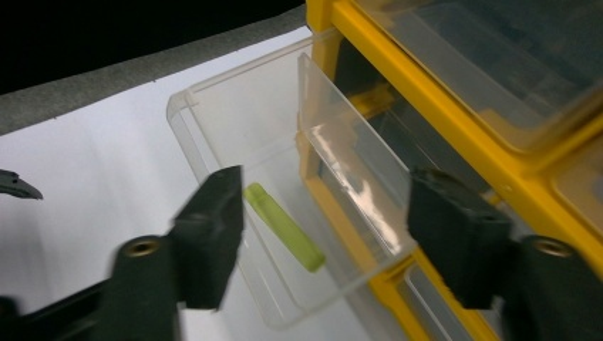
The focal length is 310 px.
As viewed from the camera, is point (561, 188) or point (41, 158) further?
point (41, 158)

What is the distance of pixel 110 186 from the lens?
342mm

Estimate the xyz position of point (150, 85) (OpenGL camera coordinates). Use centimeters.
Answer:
(-20.5, 11.5, -41.8)

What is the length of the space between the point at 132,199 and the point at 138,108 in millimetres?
132

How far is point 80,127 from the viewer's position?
1.248 feet

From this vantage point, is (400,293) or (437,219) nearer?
(437,219)

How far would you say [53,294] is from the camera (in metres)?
0.285

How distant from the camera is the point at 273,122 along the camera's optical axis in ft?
0.700

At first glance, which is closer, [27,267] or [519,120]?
[519,120]

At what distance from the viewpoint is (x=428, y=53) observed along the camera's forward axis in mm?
134

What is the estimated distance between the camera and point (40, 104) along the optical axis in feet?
3.647

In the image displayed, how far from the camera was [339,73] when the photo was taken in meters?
0.213

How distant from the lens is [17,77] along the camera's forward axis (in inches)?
41.95

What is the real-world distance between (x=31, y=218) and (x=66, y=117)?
0.440 feet

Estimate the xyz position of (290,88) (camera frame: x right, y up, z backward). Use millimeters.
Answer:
(-7, 53, -200)

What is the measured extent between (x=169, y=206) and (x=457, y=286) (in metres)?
0.313
